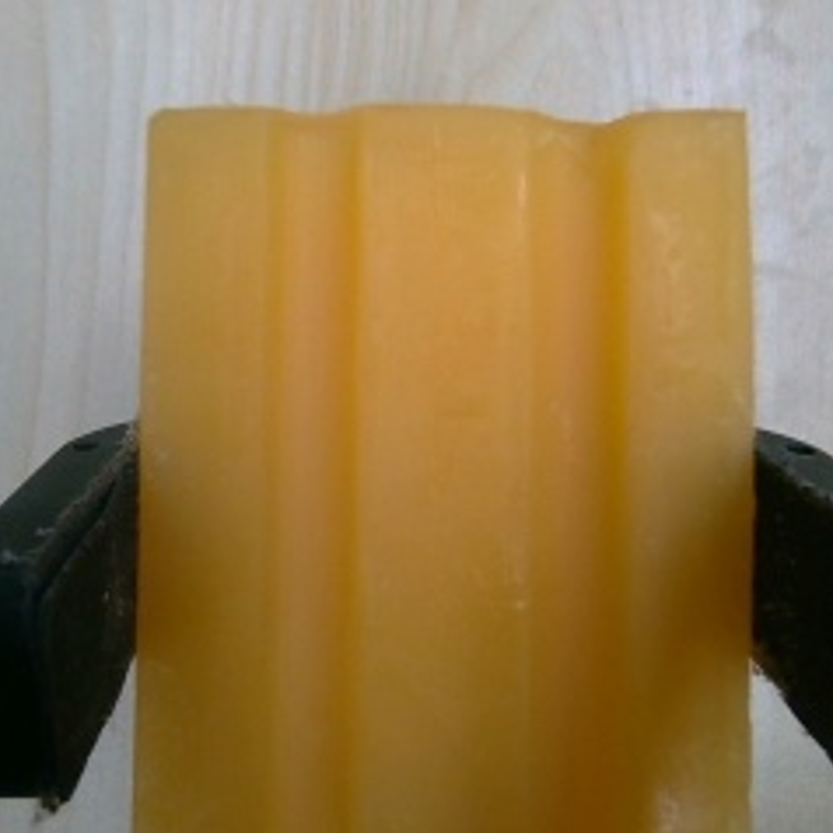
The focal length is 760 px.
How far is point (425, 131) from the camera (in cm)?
7.5
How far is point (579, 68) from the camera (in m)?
0.175
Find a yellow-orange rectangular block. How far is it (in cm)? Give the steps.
Pixel: (442, 610)
Endpoints: (145, 474), (750, 474)
Size in pixels = 750 - 145 = 605 px
True size ≈ 6.1 cm
Depth = focal length × true size / size in pixels = 760 × 6.1 / 605 = 7.7 cm
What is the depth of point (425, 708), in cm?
7.4
